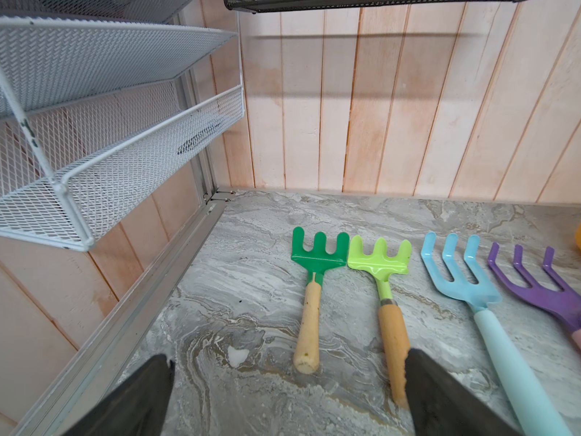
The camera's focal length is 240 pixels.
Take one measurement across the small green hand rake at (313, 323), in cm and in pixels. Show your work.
Real size ≈ 15.1 cm
Opposite edges: (310, 373), (321, 232)
Apparent size = sqrt((321 - 310)^2 + (373 - 232)^2) = 141 px
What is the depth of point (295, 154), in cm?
48.0
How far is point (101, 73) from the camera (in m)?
0.22
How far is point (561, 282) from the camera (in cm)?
27.8
